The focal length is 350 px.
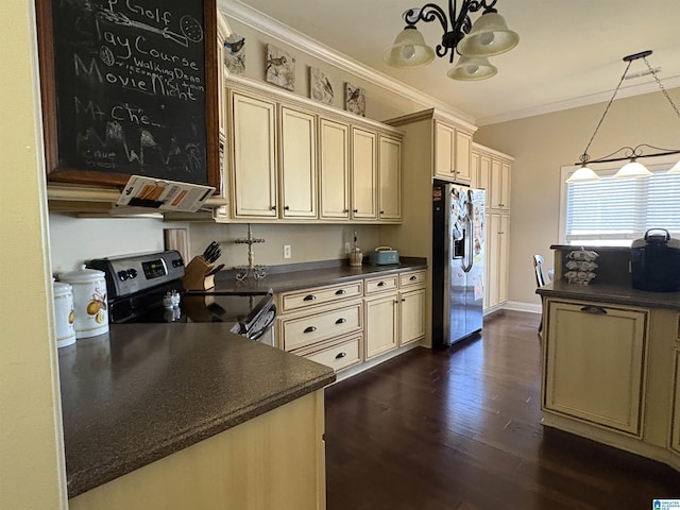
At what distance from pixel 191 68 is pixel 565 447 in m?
2.68

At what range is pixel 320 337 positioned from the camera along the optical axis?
2.73 meters

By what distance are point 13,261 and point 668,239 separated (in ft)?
9.23

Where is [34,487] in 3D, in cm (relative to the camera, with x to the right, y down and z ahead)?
(-39, 30, 45)

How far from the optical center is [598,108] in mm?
4668

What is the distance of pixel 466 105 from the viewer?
5109 millimetres

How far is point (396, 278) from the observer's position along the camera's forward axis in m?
3.43

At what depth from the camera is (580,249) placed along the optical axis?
7.92 feet

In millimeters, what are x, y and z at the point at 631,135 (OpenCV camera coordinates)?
(3701, -1517, 4445)

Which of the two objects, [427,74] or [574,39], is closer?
[574,39]

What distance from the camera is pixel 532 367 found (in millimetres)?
3205

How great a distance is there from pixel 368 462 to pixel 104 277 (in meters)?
1.61

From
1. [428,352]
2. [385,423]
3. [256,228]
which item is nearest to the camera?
[385,423]

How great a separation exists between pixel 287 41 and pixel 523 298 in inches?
186

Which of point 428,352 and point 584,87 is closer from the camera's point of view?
point 428,352

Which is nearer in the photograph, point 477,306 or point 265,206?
point 265,206

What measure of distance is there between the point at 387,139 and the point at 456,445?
2.88 m

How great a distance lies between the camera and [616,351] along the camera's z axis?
2027 mm

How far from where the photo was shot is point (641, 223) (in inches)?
175

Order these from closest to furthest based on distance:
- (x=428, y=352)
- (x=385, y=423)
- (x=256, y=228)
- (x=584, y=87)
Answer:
(x=385, y=423)
(x=256, y=228)
(x=428, y=352)
(x=584, y=87)

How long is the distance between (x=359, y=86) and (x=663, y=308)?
3.26 m

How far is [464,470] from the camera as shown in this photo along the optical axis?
73.1 inches

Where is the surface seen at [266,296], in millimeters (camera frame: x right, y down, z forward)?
(-439, 250, 2084)
